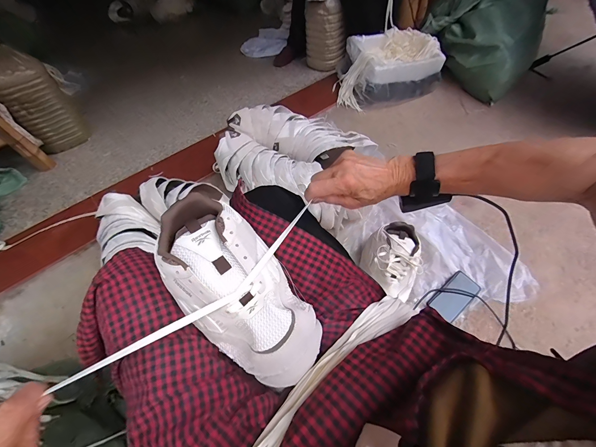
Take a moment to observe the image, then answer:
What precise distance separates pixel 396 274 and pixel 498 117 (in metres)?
0.98

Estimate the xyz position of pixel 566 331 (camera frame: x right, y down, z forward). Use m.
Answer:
(0.699, 0.282, 0.724)

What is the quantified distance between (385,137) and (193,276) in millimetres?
1041

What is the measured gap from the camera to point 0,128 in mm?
925

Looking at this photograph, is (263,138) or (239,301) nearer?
(239,301)

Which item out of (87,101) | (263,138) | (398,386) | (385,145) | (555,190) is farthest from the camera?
(87,101)

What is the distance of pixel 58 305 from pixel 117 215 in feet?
1.01

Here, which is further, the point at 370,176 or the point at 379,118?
the point at 379,118

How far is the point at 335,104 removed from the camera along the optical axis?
121.4 cm

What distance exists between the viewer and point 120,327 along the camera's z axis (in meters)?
0.32

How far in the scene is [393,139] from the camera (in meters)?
1.16

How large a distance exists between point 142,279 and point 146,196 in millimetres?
536

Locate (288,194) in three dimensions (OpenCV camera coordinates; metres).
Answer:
(-0.016, -0.046, 0.444)

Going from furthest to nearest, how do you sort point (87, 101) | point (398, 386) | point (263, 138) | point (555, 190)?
point (87, 101)
point (263, 138)
point (555, 190)
point (398, 386)

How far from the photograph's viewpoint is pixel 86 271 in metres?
0.80

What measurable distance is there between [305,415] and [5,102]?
1.38m

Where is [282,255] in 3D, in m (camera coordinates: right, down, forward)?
(-0.021, 0.044, 0.385)

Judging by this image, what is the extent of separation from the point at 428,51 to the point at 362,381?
1.35 m

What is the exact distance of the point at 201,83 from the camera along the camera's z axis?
143.2 cm

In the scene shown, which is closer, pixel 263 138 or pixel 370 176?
pixel 370 176

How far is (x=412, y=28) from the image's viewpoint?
1207mm

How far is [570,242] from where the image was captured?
843 millimetres

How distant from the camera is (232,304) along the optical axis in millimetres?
314
